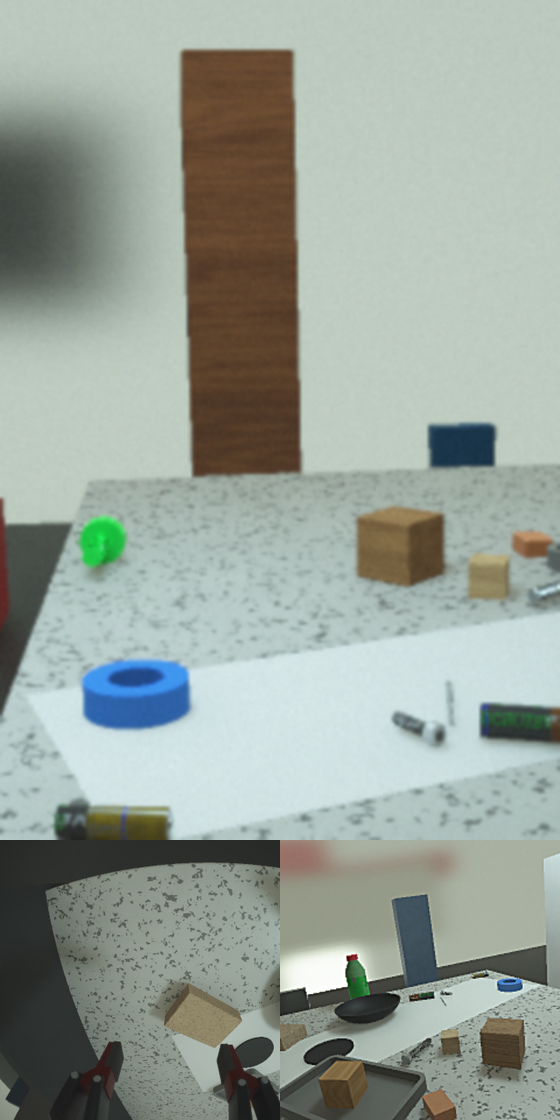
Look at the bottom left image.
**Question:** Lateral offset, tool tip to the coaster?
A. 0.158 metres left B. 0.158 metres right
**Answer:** B

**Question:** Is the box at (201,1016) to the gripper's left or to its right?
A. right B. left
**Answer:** A

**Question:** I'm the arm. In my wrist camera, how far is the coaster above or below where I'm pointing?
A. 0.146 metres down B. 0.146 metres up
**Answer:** A

